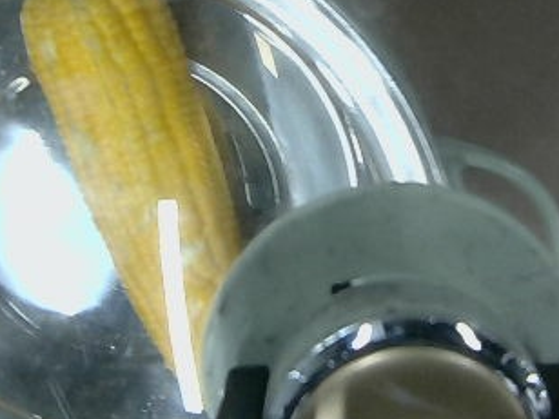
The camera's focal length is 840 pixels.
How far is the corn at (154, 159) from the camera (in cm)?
28.8
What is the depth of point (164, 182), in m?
0.287
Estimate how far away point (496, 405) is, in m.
0.124
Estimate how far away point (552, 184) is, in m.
0.387
